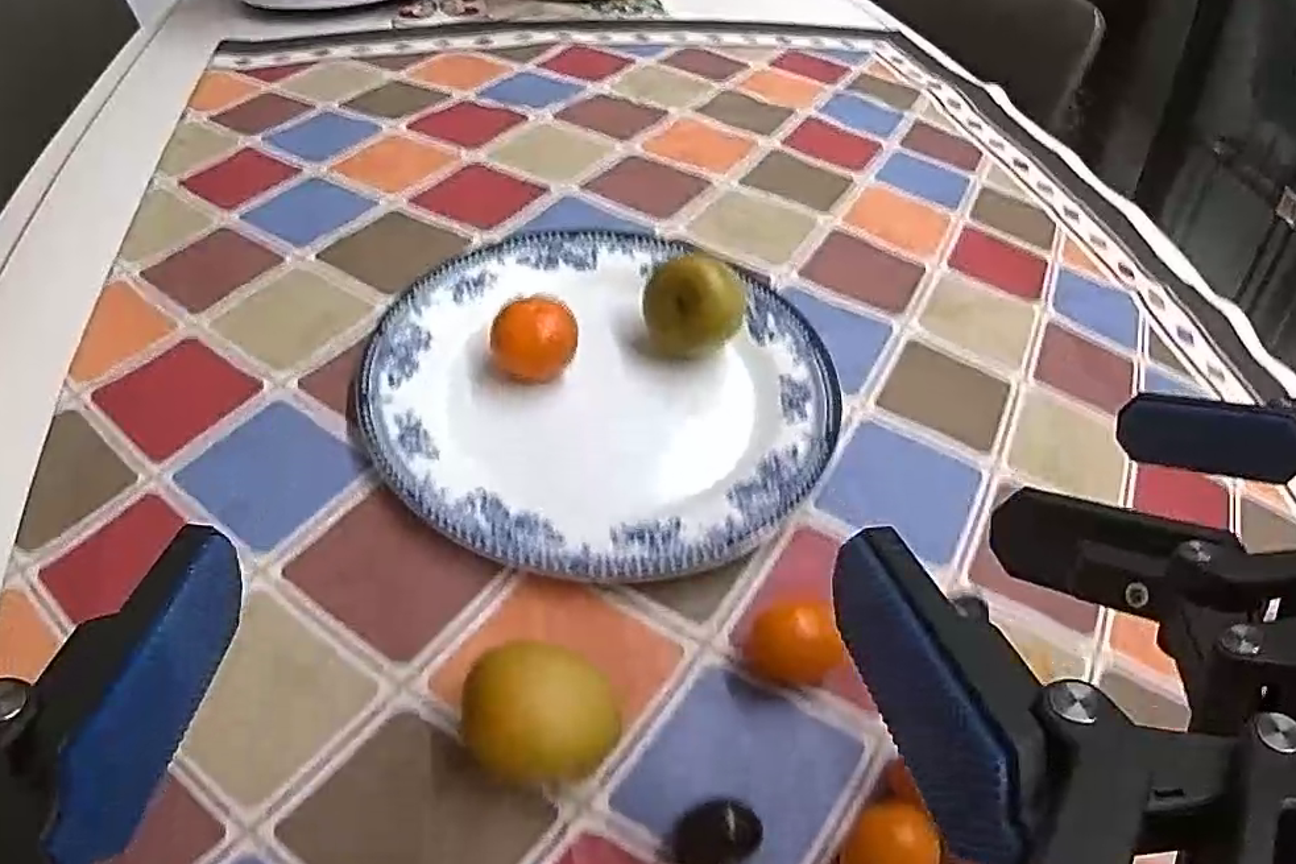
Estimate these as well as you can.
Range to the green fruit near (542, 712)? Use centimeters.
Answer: 21
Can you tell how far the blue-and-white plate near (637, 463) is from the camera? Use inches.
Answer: 13
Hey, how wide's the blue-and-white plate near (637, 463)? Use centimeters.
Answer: 21
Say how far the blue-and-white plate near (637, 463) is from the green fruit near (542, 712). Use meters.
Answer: 0.14
